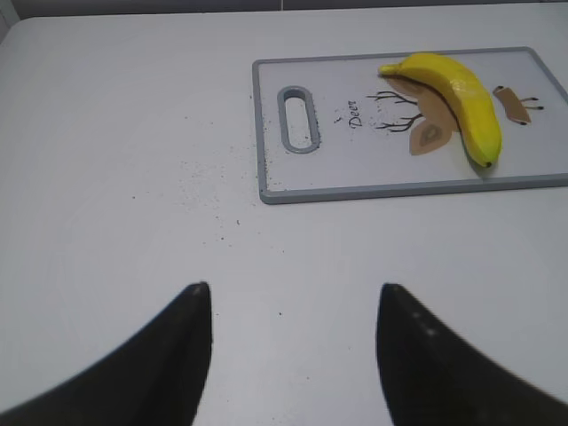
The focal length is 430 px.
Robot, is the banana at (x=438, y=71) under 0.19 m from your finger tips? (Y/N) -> N.
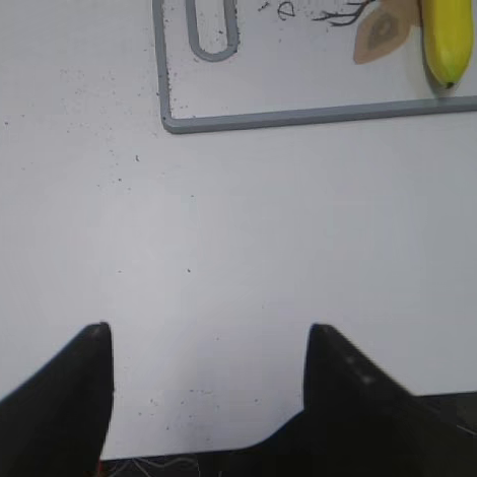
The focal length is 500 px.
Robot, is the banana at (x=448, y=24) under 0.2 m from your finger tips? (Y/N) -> N.
